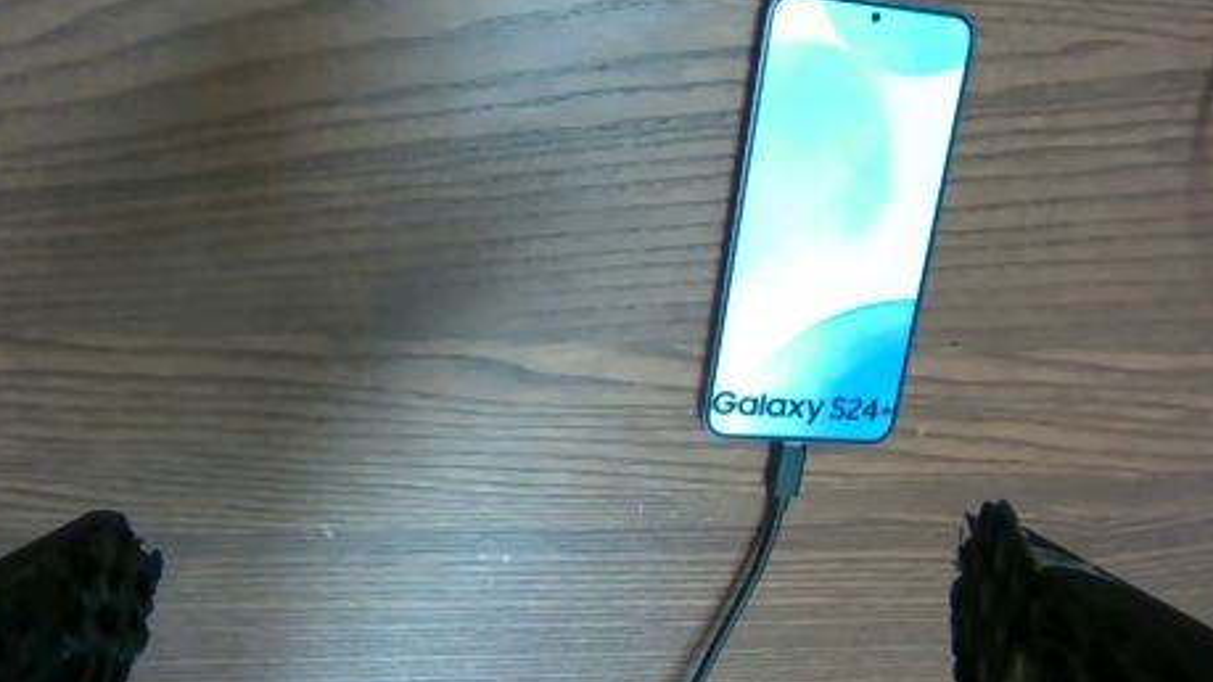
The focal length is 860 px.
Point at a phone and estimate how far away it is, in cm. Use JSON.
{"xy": [852, 128], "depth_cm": 29.3}
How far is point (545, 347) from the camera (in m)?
0.303
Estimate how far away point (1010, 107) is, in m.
0.310
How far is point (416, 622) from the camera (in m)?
0.319
